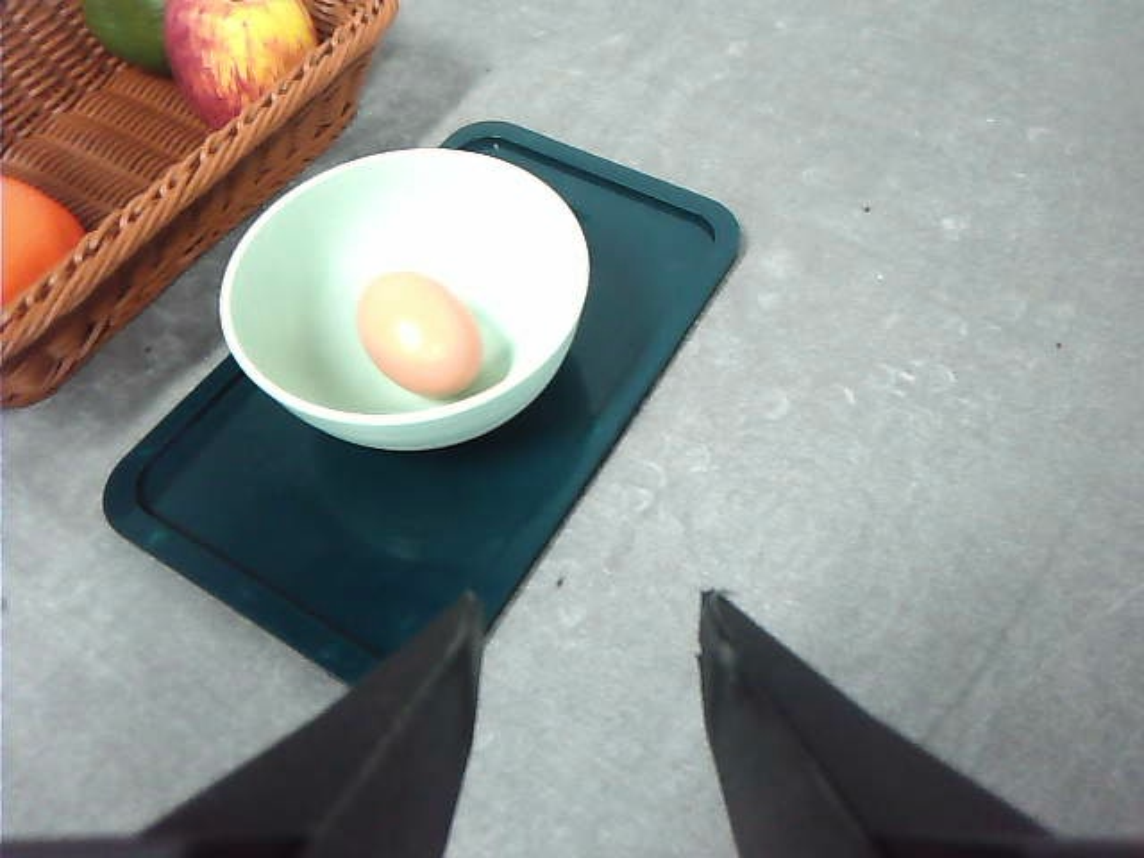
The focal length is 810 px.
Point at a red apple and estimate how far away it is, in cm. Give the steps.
Location: (233, 49)
Endpoints: (170, 64), (295, 64)
Size in pixels = 295 - 170 = 125 px
Real size: about 5.6 cm
Depth = focal length * real size / size in pixels = 810 * 5.6 / 125 = 36.3 cm
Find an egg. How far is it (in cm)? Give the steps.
Location: (419, 331)
Endpoints: (369, 284), (469, 384)
Size in pixels = sqrt((469 - 369)^2 + (384 - 284)^2) = 141 px
Real size: about 5.7 cm
Depth = focal length * real size / size in pixels = 810 * 5.7 / 141 = 32.7 cm
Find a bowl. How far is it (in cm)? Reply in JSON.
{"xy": [462, 218], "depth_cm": 33.7}
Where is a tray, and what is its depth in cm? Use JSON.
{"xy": [331, 540], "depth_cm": 30.6}
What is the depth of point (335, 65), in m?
0.368
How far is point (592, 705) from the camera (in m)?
0.277
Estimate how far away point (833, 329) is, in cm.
35.8
